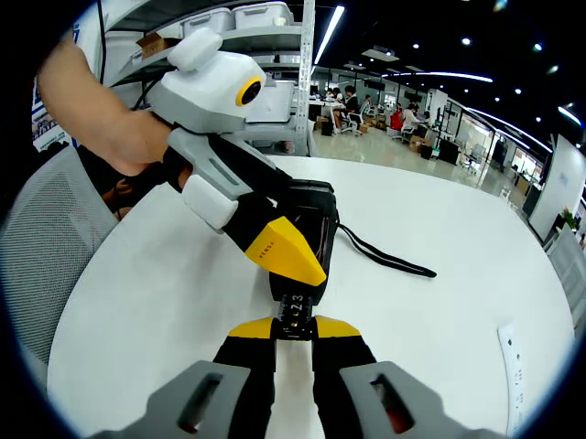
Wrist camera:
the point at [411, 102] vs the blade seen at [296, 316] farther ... the point at [411, 102]
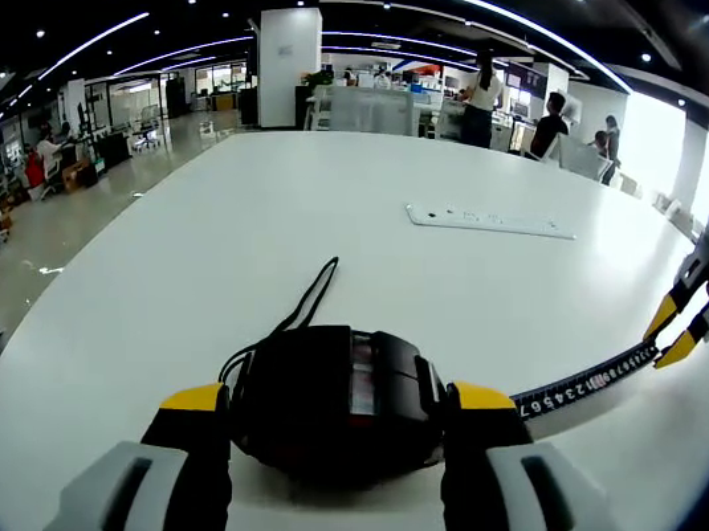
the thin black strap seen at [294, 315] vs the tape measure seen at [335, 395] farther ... the thin black strap
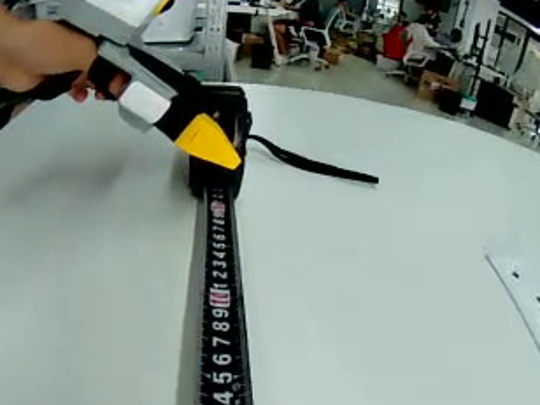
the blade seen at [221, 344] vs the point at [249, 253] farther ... the point at [249, 253]
